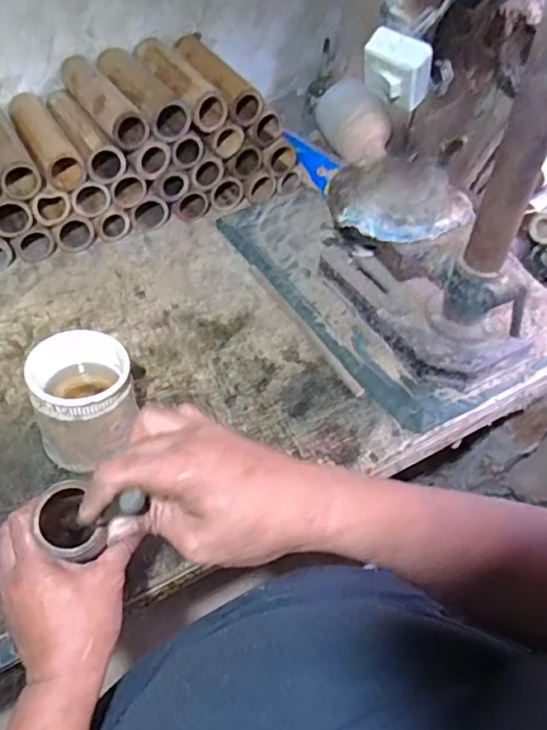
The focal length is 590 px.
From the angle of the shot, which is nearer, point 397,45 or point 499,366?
point 397,45

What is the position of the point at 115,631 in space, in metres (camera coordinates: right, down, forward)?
(-0.115, 0.194, 0.417)

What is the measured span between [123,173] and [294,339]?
0.331 meters

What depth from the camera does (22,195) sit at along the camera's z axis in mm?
771

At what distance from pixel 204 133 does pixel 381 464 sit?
518 millimetres

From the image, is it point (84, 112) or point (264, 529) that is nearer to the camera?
point (264, 529)

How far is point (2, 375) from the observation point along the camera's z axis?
0.699m

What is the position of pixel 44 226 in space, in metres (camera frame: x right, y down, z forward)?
(-0.314, -0.187, 0.821)

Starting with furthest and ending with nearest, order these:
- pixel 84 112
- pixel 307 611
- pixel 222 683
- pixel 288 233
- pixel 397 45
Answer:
pixel 288 233, pixel 84 112, pixel 397 45, pixel 307 611, pixel 222 683

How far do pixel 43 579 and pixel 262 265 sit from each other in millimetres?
568

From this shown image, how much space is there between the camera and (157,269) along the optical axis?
0.854 meters

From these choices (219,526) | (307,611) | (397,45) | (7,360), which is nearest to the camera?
(219,526)

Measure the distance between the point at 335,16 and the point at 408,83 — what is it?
65.3 cm

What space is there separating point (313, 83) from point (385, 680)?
3.389 ft

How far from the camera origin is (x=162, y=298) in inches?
32.02

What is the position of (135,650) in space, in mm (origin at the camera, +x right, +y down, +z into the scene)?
(-243, 504, 1010)

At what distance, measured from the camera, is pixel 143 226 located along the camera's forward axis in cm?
90.8

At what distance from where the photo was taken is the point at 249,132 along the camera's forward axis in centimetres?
88.8

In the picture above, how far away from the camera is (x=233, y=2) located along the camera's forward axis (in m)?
0.933

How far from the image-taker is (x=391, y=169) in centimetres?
78.3

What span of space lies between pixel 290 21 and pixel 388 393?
66.8 centimetres

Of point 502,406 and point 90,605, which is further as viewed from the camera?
point 502,406

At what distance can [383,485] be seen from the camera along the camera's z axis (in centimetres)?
36.4
